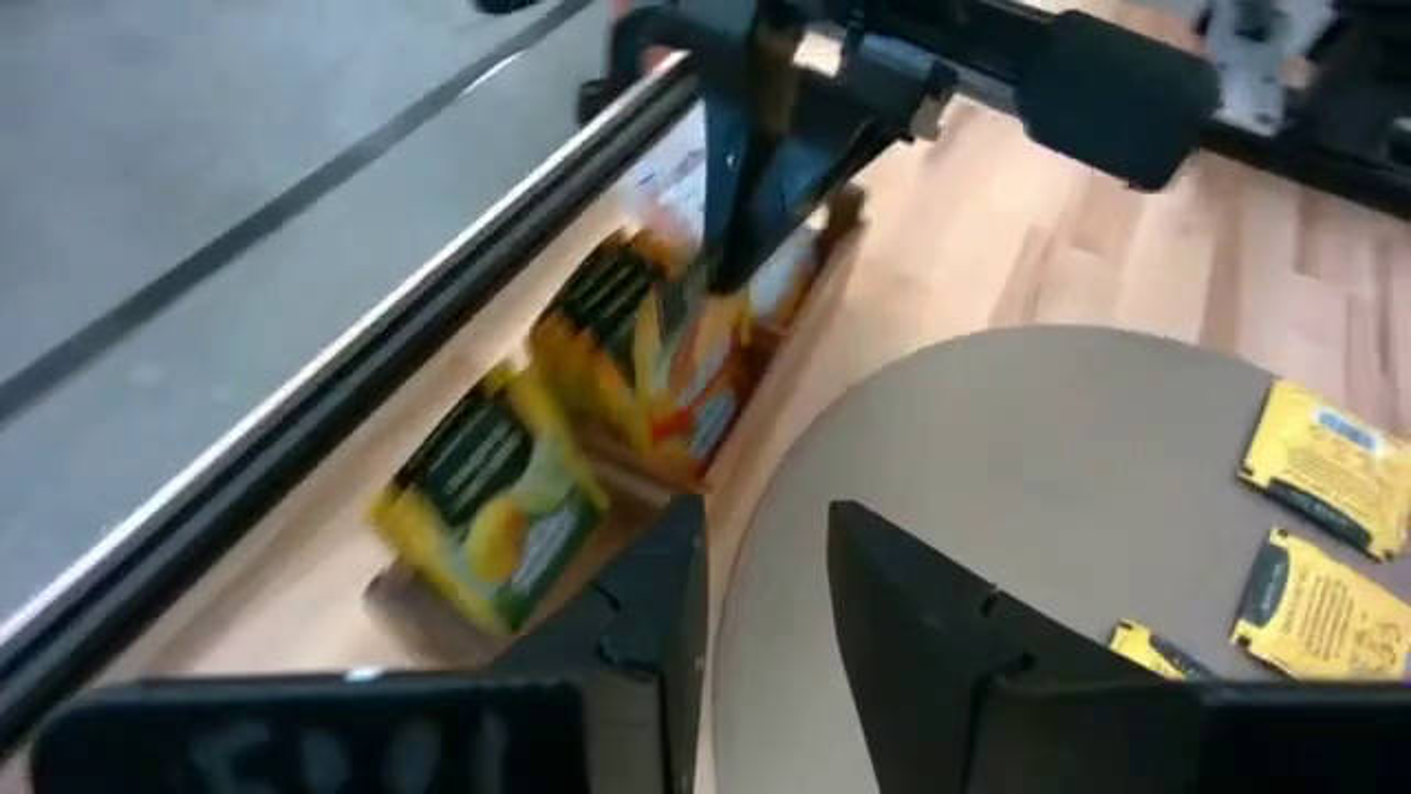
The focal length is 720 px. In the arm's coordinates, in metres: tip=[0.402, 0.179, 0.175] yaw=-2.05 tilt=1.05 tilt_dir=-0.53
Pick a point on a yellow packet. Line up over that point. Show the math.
Yellow packet: at (1326, 462)
Where the gripper would land: (706, 781)
Error right in the image ~ 0.281 m
Error up in the image ~ 0.131 m
Image right, in the arm's axes = (cos(yaw), sin(yaw)) = (cos(-2.05), sin(-2.05)) = (-0.461, -0.887)
Image up, in the arm's axes = (-sin(yaw), cos(yaw)) = (0.887, -0.461)
Move = error right * image right + error up * image up = 0.281 * (-0.461, -0.887) + 0.131 * (0.887, -0.461) = (-0.013, -0.310) m
Goal = tip + move = (0.402, 0.179) + (-0.013, -0.310) = (0.389, -0.131) m
Distance to move = sqrt((-0.013)**2 + (-0.310)**2) = 0.310 m
Lined up before the move (within 0.02 m)? 0.310 >= 0.02, so no
